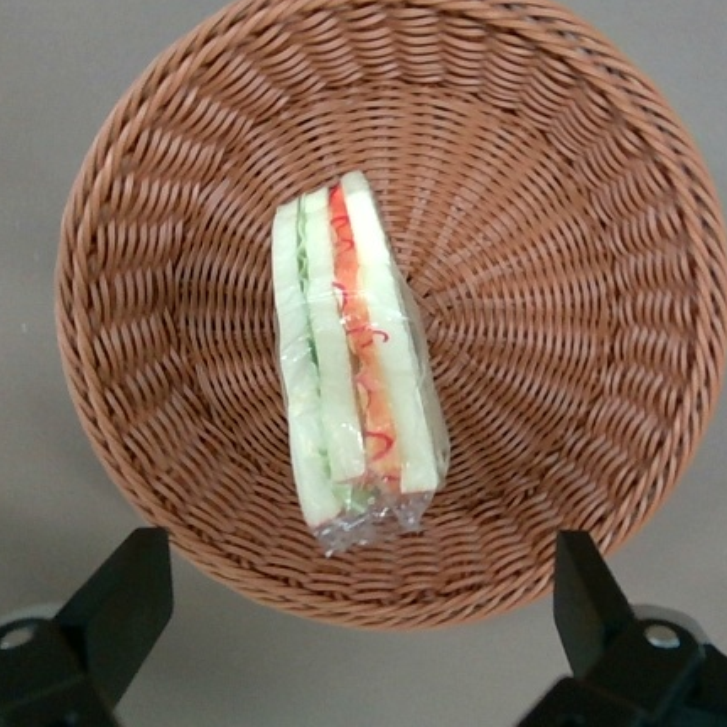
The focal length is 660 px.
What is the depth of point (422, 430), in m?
0.231
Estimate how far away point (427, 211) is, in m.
0.313
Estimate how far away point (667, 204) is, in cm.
27.8
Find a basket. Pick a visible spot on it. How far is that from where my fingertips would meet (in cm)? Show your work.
Where the fingertips would meet: pixel (367, 540), depth ≈ 16.3 cm
Basket: pixel (581, 137), depth ≈ 29.3 cm
Ahead = object depth − fingertip depth = 29.3 − 16.3 = 13.0 cm
Right of the fingertips ≈ 8.6 cm
Down from the fingertips ≈ -13.9 cm
Distance = √(ahead² + right² + down²) = √(13.0² + 8.6² + (-13.9)²) = 20.9 cm
